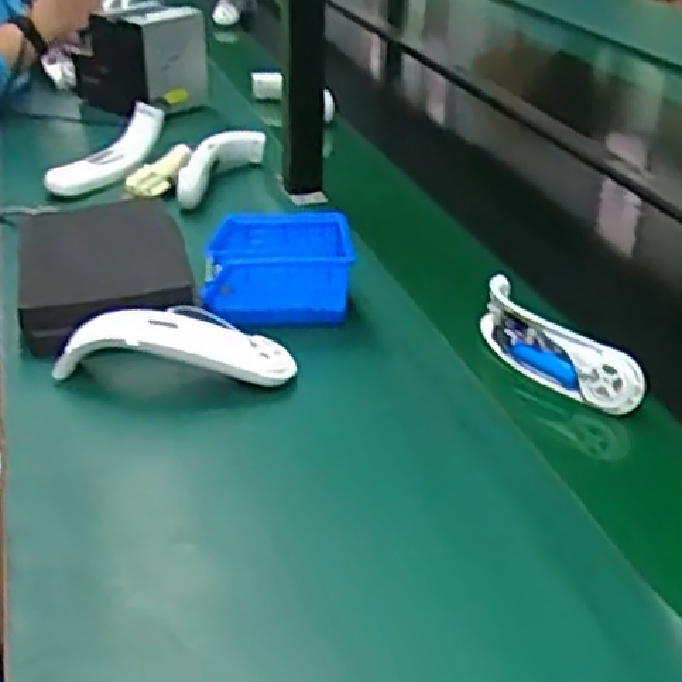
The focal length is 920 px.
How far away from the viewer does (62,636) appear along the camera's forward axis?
532mm

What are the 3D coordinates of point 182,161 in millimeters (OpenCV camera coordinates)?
(-191, -216, 1111)

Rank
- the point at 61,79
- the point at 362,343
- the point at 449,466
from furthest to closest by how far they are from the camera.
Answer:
the point at 61,79, the point at 362,343, the point at 449,466

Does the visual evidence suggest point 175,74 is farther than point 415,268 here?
Yes

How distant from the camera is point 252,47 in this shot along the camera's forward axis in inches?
83.86

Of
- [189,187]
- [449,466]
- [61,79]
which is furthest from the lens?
[61,79]

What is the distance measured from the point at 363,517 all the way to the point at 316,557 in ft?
0.163

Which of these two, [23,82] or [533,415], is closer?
[533,415]

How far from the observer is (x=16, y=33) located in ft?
4.257

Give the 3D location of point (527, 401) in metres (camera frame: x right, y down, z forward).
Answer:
(0.167, 0.055, 0.824)

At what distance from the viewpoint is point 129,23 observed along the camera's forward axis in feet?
4.433

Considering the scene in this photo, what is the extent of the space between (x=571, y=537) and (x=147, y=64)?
1.055 meters

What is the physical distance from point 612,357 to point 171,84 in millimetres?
918

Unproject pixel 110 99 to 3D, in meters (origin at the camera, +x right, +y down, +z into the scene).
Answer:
(-0.385, -0.404, 1.546)

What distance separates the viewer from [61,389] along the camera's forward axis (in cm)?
76.4

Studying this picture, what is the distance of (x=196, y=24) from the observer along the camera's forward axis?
4.446 ft

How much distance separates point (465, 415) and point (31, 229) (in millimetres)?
593

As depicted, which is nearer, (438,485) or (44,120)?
(438,485)

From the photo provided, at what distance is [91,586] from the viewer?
1.839ft

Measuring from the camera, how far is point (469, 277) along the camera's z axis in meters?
0.877

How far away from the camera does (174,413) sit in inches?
28.90

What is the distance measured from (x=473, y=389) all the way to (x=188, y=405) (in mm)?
230

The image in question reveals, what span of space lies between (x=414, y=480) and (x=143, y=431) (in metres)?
0.215
